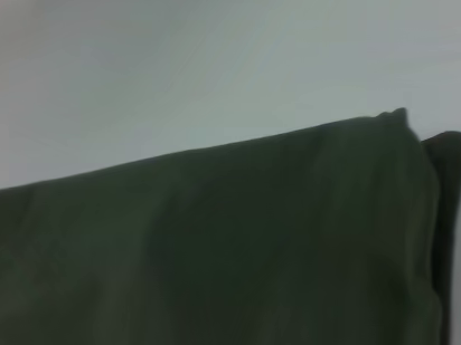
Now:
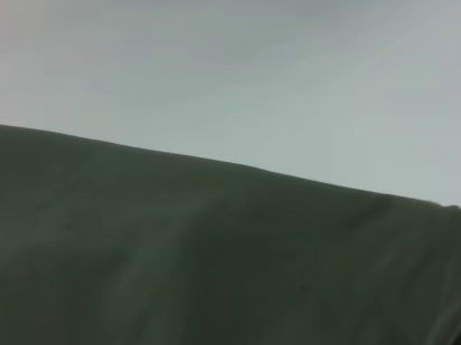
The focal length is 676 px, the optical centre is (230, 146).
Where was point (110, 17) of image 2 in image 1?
out of view
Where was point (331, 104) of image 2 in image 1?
[223, 119]
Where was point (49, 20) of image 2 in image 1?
out of view
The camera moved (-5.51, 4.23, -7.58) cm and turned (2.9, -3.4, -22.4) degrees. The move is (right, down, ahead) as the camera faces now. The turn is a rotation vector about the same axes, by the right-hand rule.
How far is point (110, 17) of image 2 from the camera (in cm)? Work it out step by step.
Same point in image 1: out of view, so can't triangulate
Estimated depth ≈ 81.8 cm
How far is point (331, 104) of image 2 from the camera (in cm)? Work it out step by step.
Same point in image 1: (223, 119)
Lens distortion: small
With the camera's turn undone = (223, 119) rotated by (-2.9, 3.4, 22.4) degrees = (266, 159)
Disparity in x = 266 - 331 = -65 px
Pixels from centre = 266 - 230 = 36 px
Depth = (focal length * move right - pixels from centre * move ahead) / disparity = (676 * (-5.51) - 36 * (-7.58)) / (-65) = (-3724.76 - (-272.88)) / (-65) = -3451.88 / (-65) = 53.1 cm
